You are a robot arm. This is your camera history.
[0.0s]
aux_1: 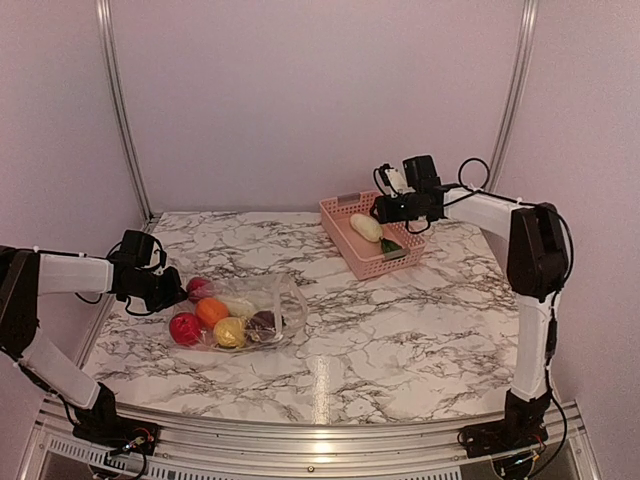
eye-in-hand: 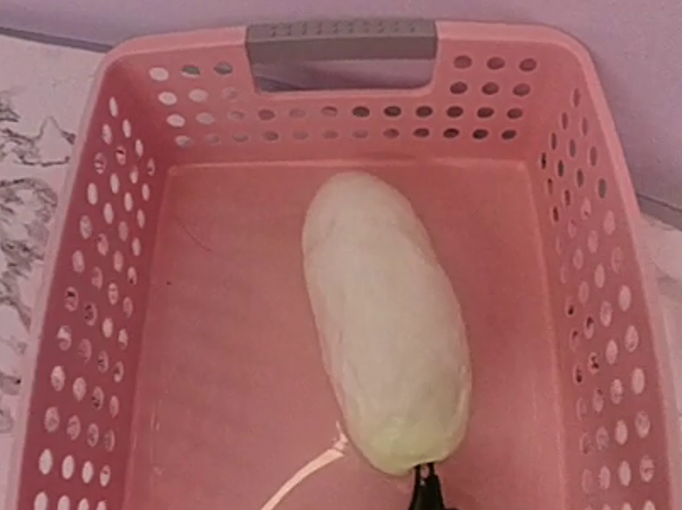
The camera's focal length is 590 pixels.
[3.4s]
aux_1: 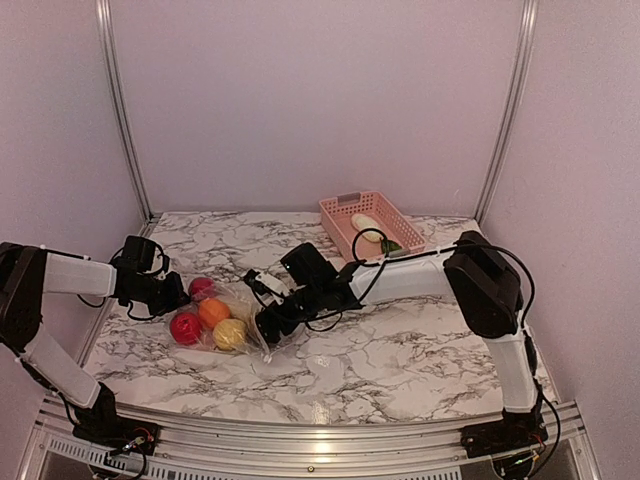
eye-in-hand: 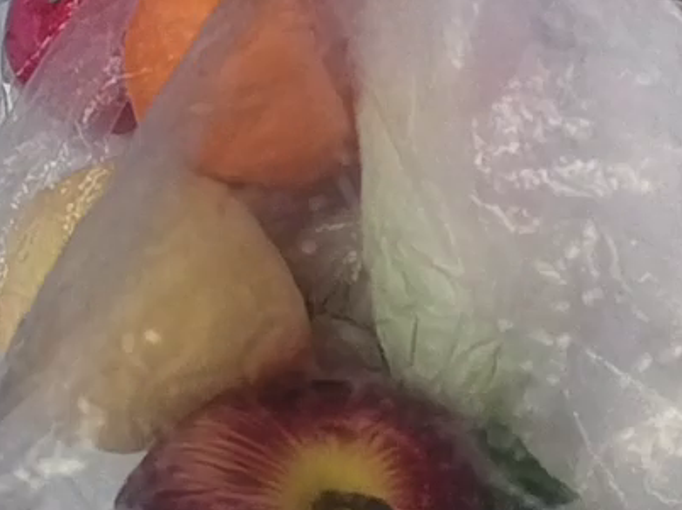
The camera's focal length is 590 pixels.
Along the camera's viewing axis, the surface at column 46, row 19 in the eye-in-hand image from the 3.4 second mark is 156 millimetres out.
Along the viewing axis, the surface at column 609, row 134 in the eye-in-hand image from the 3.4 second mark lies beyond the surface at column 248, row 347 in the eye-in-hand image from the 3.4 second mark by 31 millimetres.
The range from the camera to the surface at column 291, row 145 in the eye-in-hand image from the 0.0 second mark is 287 millimetres.
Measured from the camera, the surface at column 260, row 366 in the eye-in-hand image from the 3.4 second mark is 118 millimetres away.
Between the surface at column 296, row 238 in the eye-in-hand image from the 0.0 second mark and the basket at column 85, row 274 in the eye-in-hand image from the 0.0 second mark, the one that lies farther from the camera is the surface at column 296, row 238 in the eye-in-hand image from the 0.0 second mark.
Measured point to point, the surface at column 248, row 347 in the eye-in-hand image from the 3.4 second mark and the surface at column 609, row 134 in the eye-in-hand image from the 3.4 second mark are 111 millimetres apart.
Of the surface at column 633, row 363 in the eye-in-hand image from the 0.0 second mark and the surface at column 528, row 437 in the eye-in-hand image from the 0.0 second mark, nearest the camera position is the surface at column 633, row 363 in the eye-in-hand image from the 0.0 second mark.
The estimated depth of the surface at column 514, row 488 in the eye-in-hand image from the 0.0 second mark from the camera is 228 millimetres.
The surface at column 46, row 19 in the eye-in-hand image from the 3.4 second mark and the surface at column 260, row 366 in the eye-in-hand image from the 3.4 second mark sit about 128 millimetres from each other.
